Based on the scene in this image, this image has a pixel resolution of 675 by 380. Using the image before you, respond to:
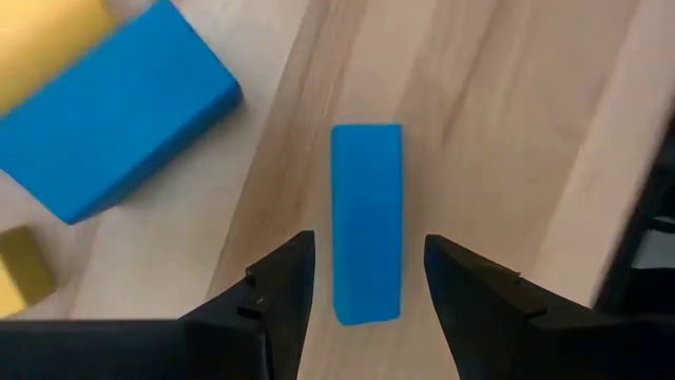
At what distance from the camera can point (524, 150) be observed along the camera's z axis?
0.153 metres

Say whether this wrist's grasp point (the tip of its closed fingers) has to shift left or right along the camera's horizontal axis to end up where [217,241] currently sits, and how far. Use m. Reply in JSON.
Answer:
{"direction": "left", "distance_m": 0.056}

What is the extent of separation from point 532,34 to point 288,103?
10.9 cm

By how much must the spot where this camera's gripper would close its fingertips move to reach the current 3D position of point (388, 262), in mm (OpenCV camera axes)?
(8, 7, 19)

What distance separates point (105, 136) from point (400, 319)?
129 mm

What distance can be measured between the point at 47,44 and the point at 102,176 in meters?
0.036

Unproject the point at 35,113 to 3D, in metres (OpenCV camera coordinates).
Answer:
(-0.078, -0.020, 0.087)

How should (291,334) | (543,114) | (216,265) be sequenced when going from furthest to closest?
(543,114) → (216,265) → (291,334)

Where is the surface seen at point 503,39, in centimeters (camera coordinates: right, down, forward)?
(6.9, -6.5, 14.2)

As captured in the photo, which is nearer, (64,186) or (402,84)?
(64,186)

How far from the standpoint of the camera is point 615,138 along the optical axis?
16.3cm

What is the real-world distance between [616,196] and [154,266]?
0.696 feet

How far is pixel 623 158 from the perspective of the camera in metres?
0.166

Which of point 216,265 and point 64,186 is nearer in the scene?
point 64,186

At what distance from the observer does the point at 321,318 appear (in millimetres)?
143

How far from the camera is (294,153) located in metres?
0.130

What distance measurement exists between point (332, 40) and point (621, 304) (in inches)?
7.86

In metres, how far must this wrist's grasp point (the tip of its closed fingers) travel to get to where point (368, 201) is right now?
0.022

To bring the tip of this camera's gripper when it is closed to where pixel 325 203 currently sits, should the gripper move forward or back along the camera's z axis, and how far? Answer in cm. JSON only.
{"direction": "forward", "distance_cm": 2.6}

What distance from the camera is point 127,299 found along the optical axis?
0.408 feet

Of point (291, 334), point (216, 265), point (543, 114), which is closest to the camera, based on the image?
point (291, 334)

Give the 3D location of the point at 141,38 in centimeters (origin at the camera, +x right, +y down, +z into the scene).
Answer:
(-5.2, -4.1, 8.9)

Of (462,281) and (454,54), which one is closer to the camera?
(462,281)

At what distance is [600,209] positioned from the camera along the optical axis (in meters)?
0.167

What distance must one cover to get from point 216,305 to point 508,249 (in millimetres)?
140

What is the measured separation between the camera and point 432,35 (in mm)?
135

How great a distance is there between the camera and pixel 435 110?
14.0 cm
